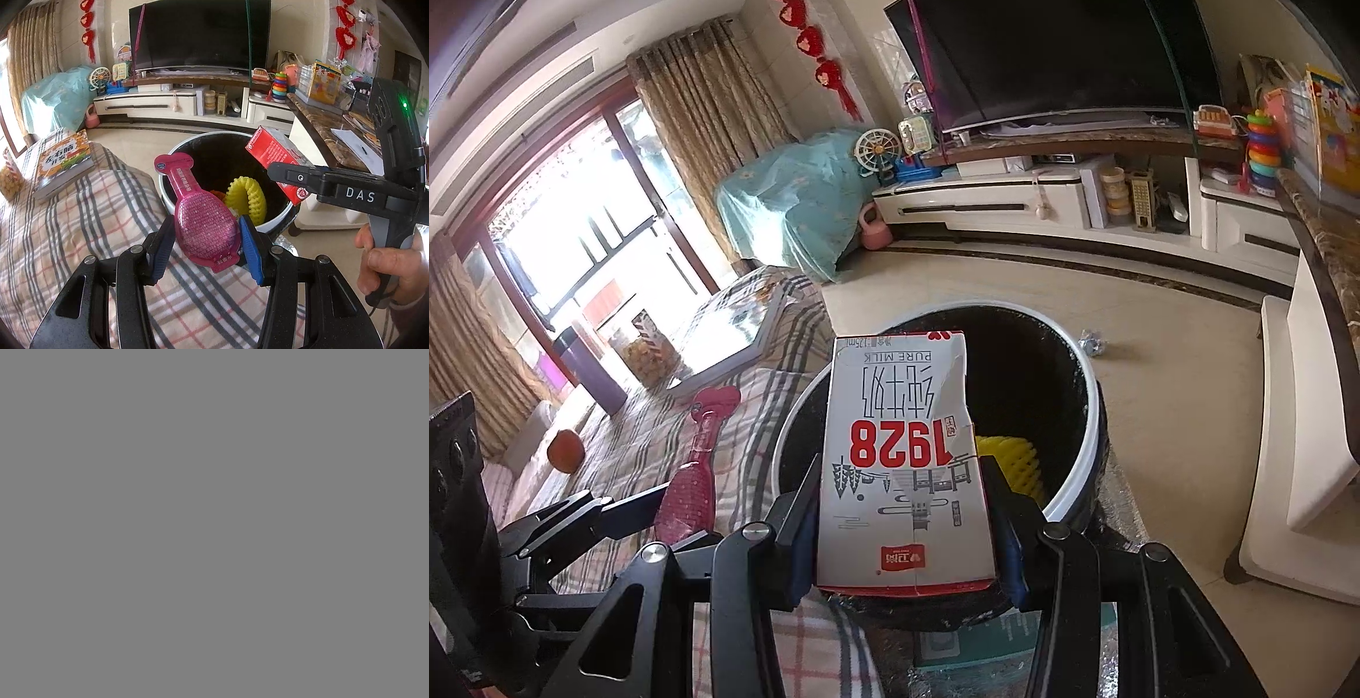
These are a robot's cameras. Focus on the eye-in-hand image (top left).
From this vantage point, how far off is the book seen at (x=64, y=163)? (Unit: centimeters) 24.5 centimeters
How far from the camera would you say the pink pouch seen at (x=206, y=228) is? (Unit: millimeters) 106 millimeters
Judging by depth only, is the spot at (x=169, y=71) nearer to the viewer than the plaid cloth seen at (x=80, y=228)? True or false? false
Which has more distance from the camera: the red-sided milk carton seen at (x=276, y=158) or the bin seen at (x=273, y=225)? the bin
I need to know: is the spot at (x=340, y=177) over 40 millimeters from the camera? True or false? true
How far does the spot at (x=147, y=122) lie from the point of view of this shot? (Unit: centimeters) 144.0 centimeters
